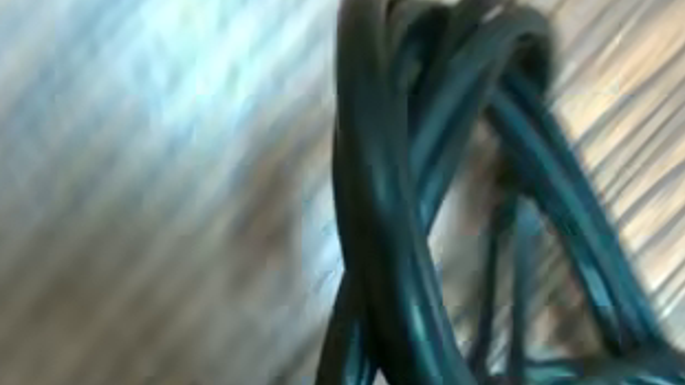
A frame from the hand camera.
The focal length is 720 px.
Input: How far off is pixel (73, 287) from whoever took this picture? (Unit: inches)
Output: 6 inches
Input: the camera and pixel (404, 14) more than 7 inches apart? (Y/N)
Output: N
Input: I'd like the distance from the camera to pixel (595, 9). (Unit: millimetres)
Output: 172 millimetres
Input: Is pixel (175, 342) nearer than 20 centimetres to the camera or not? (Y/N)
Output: Y
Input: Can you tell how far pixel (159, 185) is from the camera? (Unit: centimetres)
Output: 15 centimetres
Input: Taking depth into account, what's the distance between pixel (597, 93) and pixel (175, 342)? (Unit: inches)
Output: 4 inches
